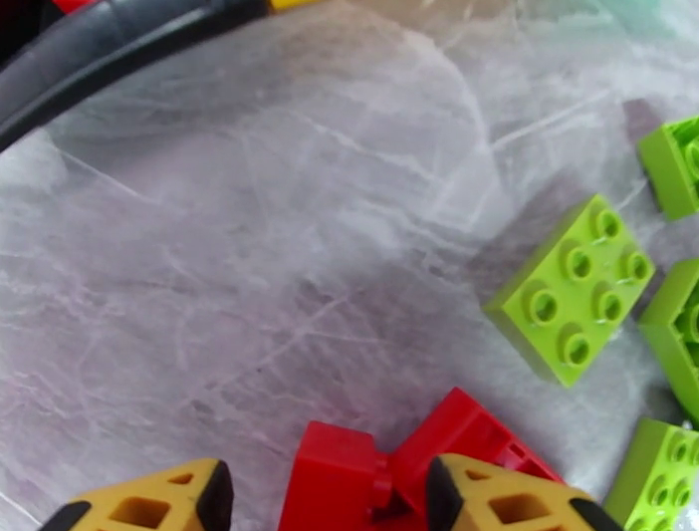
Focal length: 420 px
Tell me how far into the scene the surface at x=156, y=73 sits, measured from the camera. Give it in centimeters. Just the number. 13.1
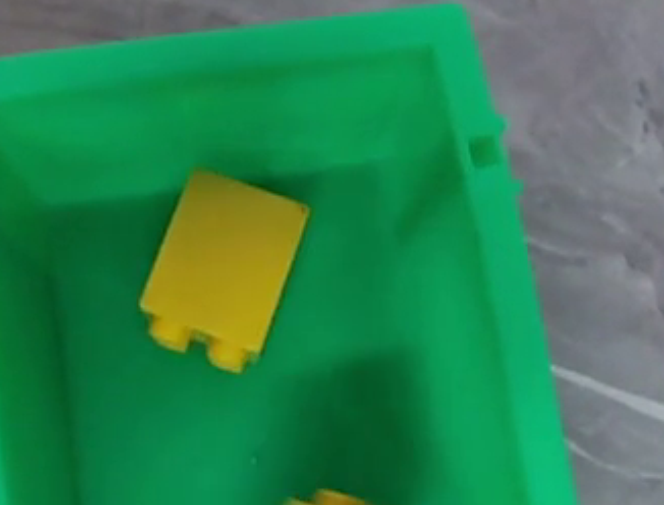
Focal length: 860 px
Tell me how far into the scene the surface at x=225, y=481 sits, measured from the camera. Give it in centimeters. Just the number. 22.9
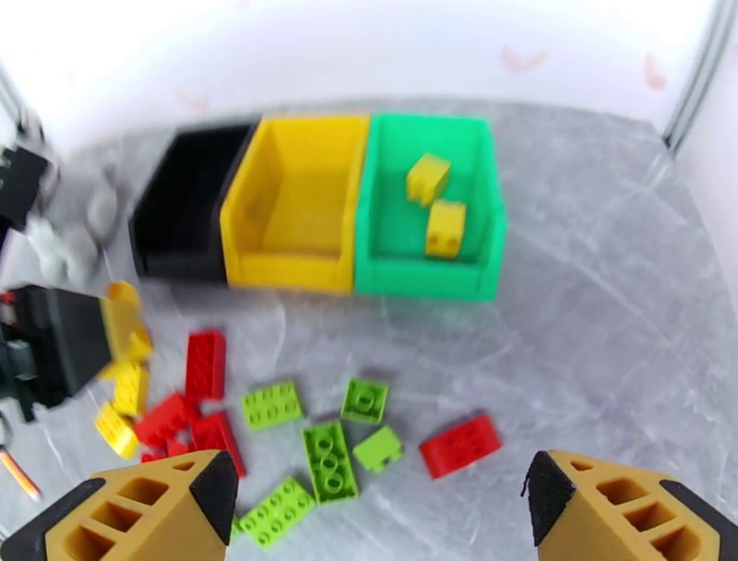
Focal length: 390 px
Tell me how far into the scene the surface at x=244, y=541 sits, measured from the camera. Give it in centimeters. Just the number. 25.7
